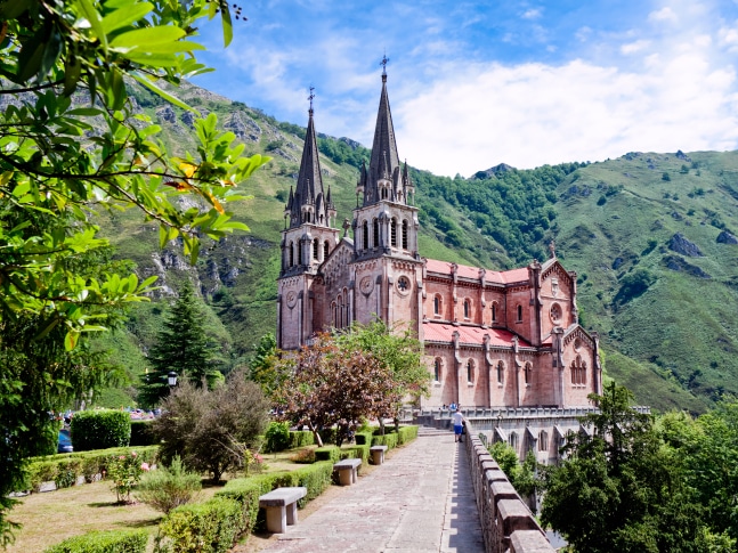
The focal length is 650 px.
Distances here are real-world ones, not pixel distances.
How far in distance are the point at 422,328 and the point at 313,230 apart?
46.5 feet

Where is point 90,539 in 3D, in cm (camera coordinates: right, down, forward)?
(-324, 307, 762)

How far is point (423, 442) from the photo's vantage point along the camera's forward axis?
3090 centimetres

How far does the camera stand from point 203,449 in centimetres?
1648

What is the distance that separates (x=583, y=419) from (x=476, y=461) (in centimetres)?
1895

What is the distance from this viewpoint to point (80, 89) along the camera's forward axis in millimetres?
3149

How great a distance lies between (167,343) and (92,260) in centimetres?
3743

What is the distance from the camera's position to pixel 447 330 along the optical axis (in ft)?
171

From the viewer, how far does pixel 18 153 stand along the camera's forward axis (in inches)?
150

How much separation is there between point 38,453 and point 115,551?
17.0ft

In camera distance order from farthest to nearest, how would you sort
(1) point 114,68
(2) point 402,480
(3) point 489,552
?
(2) point 402,480 > (3) point 489,552 > (1) point 114,68

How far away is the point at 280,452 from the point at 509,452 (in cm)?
1641

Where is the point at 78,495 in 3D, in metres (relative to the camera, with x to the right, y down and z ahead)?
(-7.34, 5.53, 16.50)

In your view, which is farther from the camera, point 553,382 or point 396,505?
point 553,382

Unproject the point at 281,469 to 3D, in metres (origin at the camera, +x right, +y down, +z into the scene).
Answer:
(-2.55, 5.61, 18.94)

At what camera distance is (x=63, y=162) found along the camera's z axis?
12.3ft

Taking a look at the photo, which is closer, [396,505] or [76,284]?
[76,284]

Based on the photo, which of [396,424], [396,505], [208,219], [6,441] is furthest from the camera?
[396,424]

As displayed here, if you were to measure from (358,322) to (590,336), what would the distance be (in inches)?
917

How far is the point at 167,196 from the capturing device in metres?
3.69

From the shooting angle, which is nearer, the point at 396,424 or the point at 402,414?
the point at 396,424

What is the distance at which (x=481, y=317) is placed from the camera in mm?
56989

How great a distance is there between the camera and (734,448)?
36.5 meters
